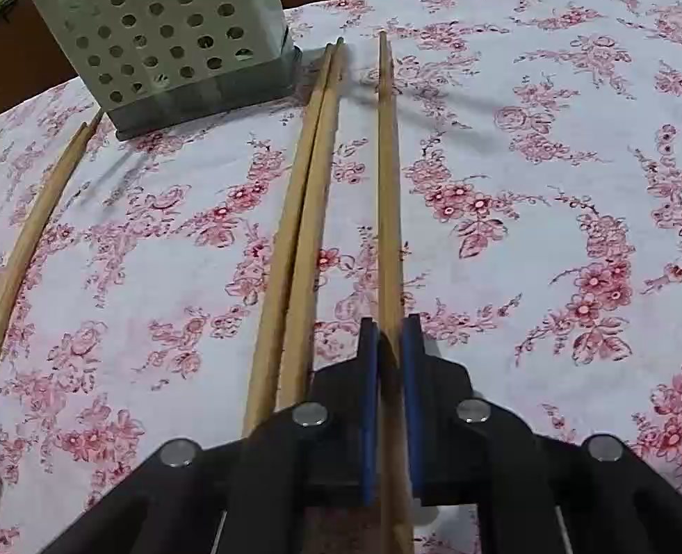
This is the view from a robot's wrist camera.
- farther from camera: the table near (671, 190) or the surface at (395, 458)? Answer in JSON.
- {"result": "table near (671, 190)"}
- how far away is the single chopstick near (389, 190) from the camera in this shot
(Unit: centimeters) Answer in JSON.
- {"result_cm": 16.8}
- What is the true 3D distance from the surface at (284, 146) to the table near (671, 190)? (Unit: centimeters) Answer in JSON.
- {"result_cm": 18.1}
- How distant is the surface at (201, 211) from the single chopstick near (389, 190)? (Unit: centimeters) Answer in JSON.
- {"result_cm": 8.8}
- The surface at (345, 502) is less than 4 cm from camera, true? Answer in JSON.
- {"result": false}
- What is the depth value of the surface at (372, 400)? (Unit: centimeters) Answer in JSON.
- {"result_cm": 8.9}
- I want to know how far the surface at (345, 502) is from the surface at (395, 458). (Unit: centimeters) Answer in JSON.
- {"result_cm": 4.7}
- Please report the distance between the lens and the surface at (284, 146). (Unit: centimeters) Answer in JSON.
- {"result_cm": 20.3}
